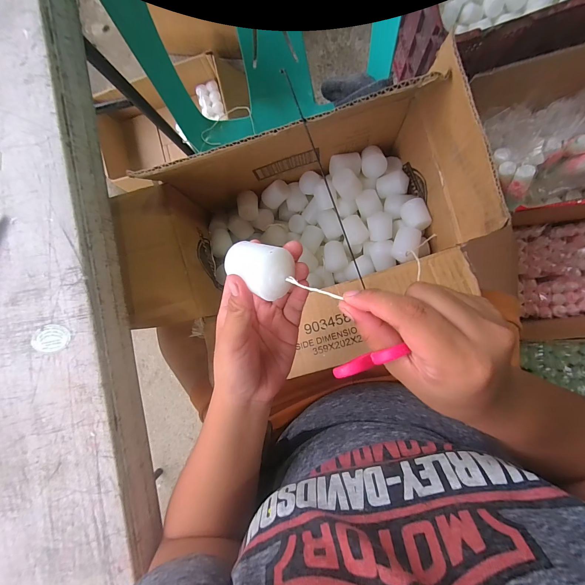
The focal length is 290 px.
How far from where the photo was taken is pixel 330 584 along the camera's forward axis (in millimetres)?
173

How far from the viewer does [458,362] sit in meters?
0.141

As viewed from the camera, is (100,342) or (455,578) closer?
(455,578)

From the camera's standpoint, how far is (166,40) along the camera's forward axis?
88.6 centimetres

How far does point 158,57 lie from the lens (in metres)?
0.451

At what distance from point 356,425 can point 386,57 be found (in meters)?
0.543

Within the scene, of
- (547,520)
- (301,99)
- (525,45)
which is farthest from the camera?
(525,45)

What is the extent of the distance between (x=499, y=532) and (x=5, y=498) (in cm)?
42.4

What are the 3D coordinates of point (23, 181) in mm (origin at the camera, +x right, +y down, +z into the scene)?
(-265, -109, 280)

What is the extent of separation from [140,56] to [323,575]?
0.638 metres

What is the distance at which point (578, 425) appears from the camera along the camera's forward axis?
0.218m

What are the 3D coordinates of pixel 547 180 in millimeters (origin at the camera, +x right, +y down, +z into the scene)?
(643, -282, 717)

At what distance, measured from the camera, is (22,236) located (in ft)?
0.916

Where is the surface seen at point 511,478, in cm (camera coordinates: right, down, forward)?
(15.7, 13.3, 20.4)

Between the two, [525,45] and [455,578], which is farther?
[525,45]

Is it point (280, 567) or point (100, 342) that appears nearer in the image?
point (280, 567)

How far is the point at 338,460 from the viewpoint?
28.0 centimetres

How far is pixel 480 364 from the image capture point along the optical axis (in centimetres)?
13.8

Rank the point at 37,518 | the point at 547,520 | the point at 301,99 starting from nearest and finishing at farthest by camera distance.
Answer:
the point at 547,520
the point at 37,518
the point at 301,99

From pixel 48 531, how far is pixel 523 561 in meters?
0.391

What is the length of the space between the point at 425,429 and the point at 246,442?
20.1cm

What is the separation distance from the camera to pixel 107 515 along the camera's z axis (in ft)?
0.891

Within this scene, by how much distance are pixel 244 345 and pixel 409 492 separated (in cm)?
16.9
